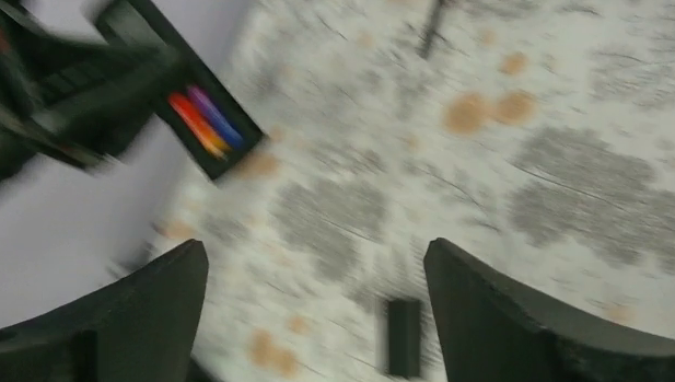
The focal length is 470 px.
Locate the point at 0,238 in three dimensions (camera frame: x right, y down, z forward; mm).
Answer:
(-455, 63, 613)

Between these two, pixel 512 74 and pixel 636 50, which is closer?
pixel 636 50

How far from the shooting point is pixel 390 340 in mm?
386

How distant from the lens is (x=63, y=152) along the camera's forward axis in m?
0.27

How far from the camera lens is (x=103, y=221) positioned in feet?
2.30

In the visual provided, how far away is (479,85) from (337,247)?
193 mm

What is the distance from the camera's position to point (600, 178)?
0.33 meters

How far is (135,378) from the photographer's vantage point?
92 mm

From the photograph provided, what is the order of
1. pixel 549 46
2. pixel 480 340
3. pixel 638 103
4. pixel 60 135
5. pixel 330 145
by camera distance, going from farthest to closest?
pixel 330 145, pixel 549 46, pixel 638 103, pixel 60 135, pixel 480 340

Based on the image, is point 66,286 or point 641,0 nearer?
point 641,0

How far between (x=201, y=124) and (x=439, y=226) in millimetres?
216

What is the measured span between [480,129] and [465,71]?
5.9 centimetres

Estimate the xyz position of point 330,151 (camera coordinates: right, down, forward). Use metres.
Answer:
(-0.008, -0.041, 0.494)

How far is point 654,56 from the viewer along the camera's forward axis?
0.32 meters

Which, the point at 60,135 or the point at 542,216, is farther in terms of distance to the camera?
the point at 542,216

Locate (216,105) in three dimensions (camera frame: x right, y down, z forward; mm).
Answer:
(-69, -48, 264)

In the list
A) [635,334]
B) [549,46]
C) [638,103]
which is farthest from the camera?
[549,46]

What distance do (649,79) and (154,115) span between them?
32.4cm

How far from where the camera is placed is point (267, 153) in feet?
1.83

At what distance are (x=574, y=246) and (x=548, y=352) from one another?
283 millimetres

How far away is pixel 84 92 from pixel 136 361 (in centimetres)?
21.8

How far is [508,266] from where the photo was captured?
34.9 cm

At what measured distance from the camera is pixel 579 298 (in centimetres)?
31.5
